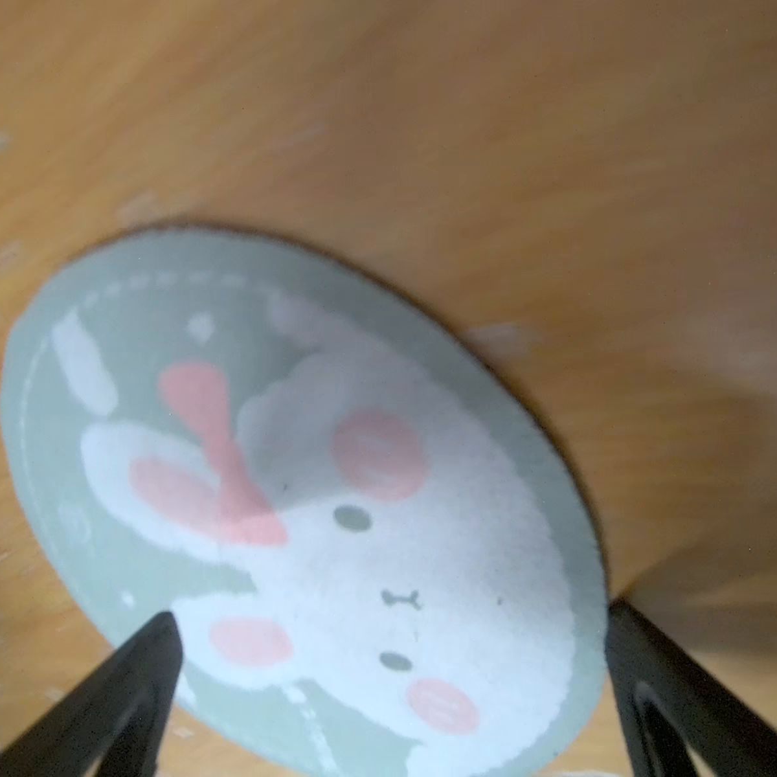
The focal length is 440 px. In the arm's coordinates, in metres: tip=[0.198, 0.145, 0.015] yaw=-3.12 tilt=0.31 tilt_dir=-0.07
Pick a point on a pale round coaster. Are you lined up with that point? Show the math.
Pale round coaster: pixel (279, 467)
Going straight down, the gripper lands at: (393, 593)
Gap right in the image ≈ -0.027 m
Gap up in the image ≈ 0.029 m
Image right, in the arm's axes = (cos(yaw), sin(yaw)) = (cos(-3.12), sin(-3.12)) = (-1.000, -0.022)
Image up, in the arm's axes = (-sin(yaw), cos(yaw)) = (0.022, -1.000)
Move = gap right · image right + gap up · image up = -0.027 · (-1.000, -0.022) + 0.029 · (0.022, -1.000) = (0.028, -0.028) m
Goal = tip + move = (0.198, 0.145) + (0.028, -0.028) = (0.226, 0.117) m
Length of the move = √(0.028² + (-0.028)²) = 0.040 m
Lined up (within 0.02 m)? 0.040 ≥ 0.02, so no
